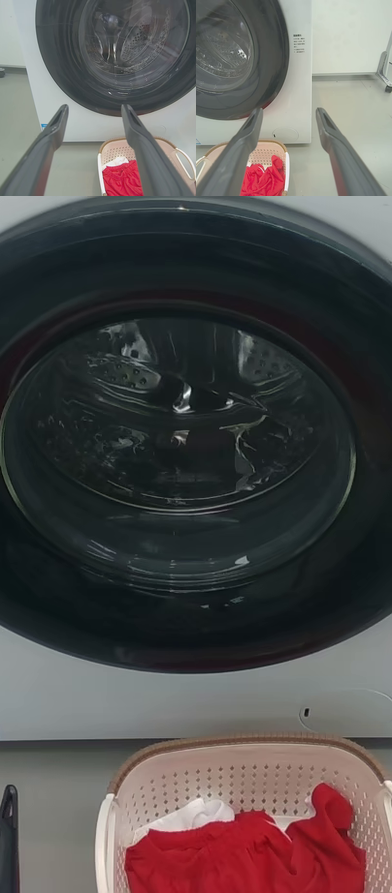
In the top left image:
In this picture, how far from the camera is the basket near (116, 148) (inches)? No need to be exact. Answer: Roughly 20 inches.
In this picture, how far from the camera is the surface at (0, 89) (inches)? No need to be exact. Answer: Roughly 36 inches.
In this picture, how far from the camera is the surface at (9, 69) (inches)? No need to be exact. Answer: Roughly 45 inches.
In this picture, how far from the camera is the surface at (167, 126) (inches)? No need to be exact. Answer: Roughly 23 inches.
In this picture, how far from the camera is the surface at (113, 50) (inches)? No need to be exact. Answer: Roughly 17 inches.
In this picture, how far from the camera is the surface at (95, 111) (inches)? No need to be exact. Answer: Roughly 18 inches.
